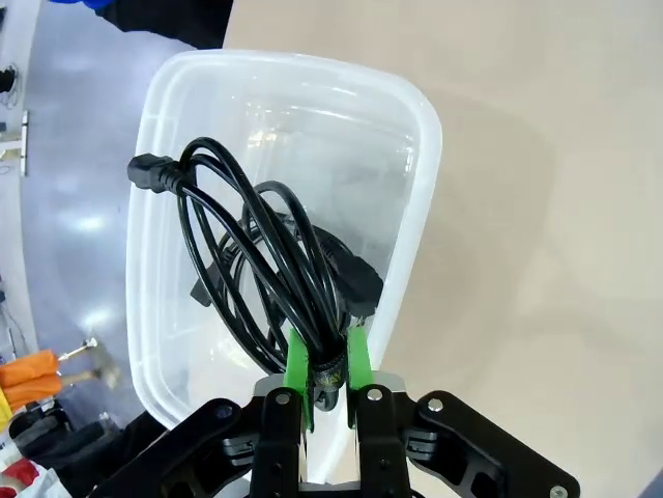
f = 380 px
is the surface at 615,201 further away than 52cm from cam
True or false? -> False
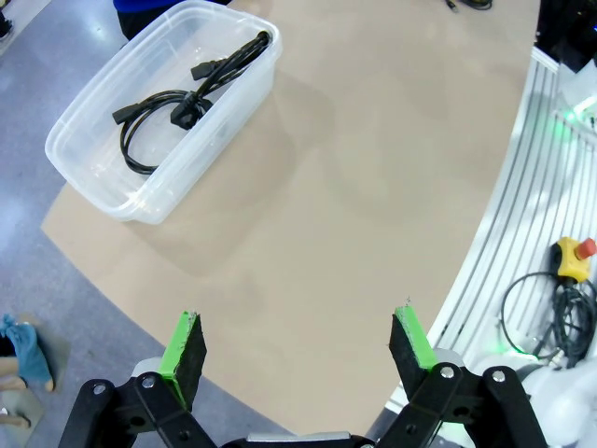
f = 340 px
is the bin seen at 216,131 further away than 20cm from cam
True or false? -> True
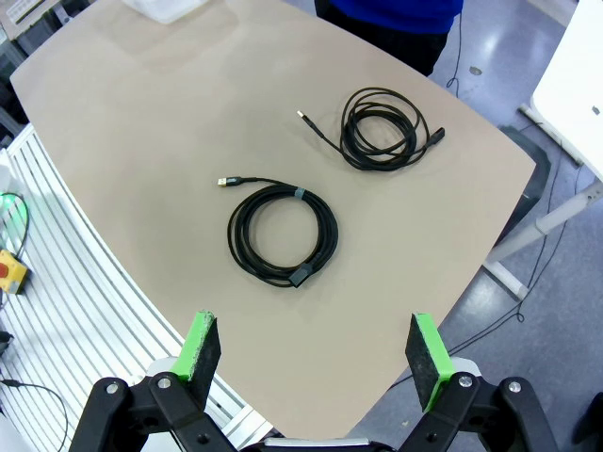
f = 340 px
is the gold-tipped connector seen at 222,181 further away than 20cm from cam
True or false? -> True
